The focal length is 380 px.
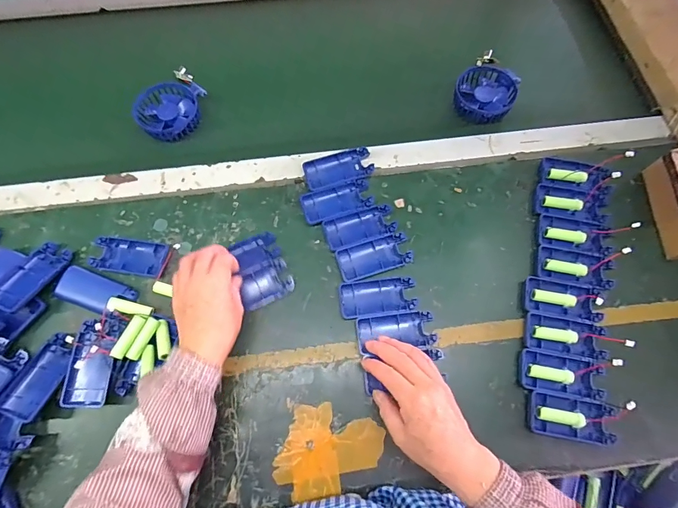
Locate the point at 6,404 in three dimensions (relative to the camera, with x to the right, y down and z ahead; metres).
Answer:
(-0.360, 0.163, 0.411)

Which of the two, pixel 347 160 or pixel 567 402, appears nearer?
pixel 567 402

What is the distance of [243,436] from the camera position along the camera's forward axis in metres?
0.428

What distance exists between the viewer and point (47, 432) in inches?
16.72

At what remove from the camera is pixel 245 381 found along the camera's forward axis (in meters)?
0.447

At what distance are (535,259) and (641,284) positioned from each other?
14.1 cm

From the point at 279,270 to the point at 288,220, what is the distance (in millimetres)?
76

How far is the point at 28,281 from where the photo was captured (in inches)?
18.60

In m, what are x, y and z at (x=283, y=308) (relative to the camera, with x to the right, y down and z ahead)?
(-0.069, 0.068, 0.476)

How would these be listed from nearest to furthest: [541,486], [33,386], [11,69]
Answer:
[541,486], [33,386], [11,69]

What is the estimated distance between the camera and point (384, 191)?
529mm

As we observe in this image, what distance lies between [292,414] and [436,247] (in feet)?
0.901

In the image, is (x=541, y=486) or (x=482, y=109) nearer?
(x=541, y=486)

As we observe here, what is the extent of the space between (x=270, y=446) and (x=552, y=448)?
31.5cm

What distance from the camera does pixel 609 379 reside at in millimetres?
433

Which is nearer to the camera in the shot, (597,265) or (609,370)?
(609,370)

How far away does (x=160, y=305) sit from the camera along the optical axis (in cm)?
47.4

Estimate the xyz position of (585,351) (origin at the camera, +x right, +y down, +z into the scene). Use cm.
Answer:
(29.5, 11.7, 45.3)

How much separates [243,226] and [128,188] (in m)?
0.172

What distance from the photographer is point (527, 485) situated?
34.3 cm

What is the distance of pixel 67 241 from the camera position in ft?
1.639

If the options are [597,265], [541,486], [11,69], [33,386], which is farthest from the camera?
[11,69]

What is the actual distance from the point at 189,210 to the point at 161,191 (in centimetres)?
4.9
